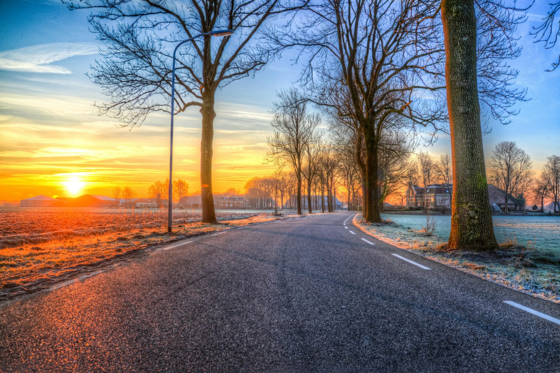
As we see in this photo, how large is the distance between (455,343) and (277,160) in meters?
28.8

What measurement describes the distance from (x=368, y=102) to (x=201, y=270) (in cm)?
1414

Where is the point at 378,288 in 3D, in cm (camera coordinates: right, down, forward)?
(126, 130, 350)

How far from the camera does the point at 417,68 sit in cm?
1235

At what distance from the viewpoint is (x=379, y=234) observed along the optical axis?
10.7m

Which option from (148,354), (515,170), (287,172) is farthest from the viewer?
(287,172)

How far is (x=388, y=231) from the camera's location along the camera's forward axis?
38.9 feet

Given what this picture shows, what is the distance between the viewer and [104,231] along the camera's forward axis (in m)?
10.8

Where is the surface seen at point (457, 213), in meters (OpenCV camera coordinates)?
(4.06, 0.62, 6.27)

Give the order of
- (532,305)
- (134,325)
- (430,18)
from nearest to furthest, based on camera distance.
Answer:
(134,325) → (532,305) → (430,18)

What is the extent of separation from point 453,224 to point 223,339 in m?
6.09

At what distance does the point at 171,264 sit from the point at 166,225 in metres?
10.2

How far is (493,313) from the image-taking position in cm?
272

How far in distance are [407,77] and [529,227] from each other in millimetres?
13732

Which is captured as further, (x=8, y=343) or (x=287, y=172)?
(x=287, y=172)

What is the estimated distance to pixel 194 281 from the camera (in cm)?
380

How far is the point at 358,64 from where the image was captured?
52.1 ft

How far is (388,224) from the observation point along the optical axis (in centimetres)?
1605

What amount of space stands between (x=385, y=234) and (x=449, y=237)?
14.6ft

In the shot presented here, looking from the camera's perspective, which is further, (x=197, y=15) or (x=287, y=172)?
(x=287, y=172)

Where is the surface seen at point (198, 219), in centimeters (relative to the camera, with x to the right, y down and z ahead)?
(-589, 236, 1980)

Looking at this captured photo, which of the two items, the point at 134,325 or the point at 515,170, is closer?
the point at 134,325

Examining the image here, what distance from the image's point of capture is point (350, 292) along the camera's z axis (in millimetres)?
3314
